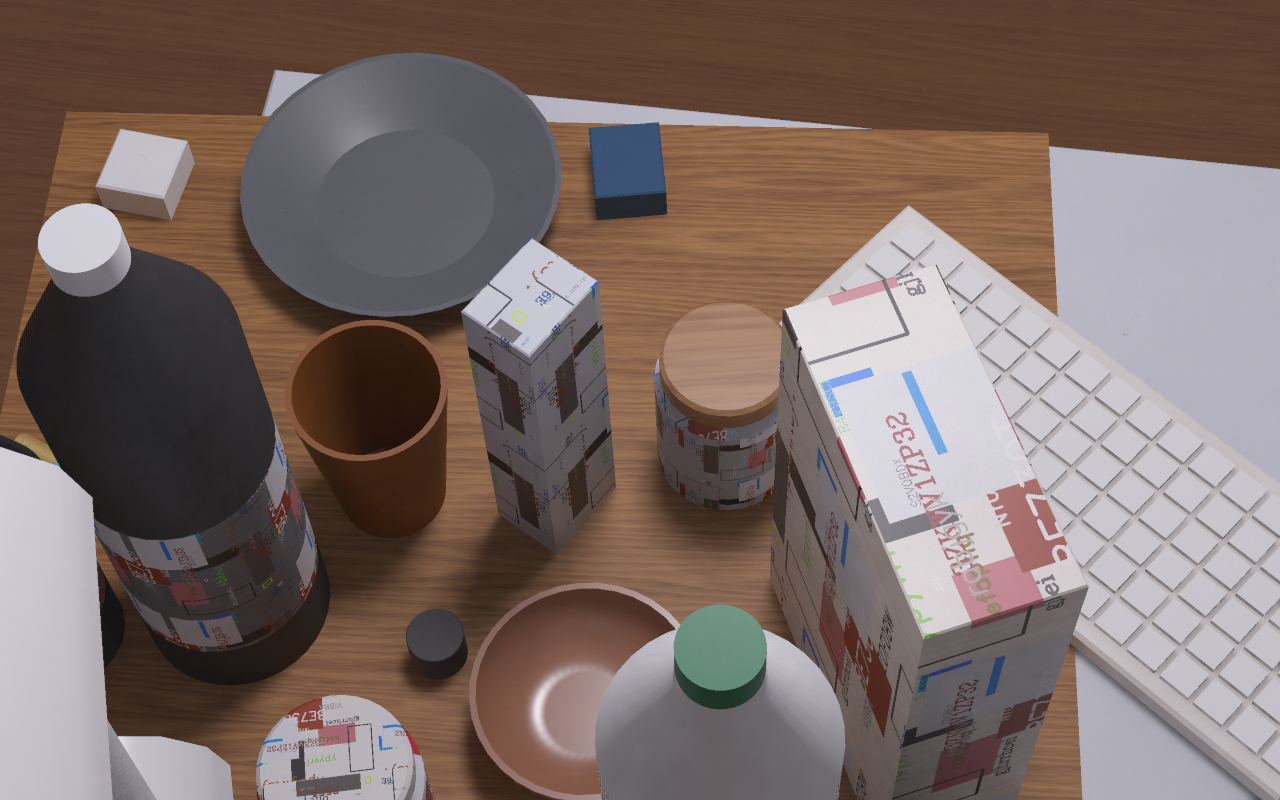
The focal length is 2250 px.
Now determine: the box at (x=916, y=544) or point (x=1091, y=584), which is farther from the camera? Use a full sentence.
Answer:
Comparing how far the box at (x=916, y=544) and point (x=1091, y=584) are from the camera, the farther is point (x=1091, y=584).
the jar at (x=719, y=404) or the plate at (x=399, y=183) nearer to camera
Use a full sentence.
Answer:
For the jar at (x=719, y=404) versus the plate at (x=399, y=183), closer to the camera is the jar.
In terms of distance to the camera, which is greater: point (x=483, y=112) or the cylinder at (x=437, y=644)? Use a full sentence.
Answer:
Seen from the camera, of point (x=483, y=112) and the cylinder at (x=437, y=644) the further one is point (x=483, y=112).
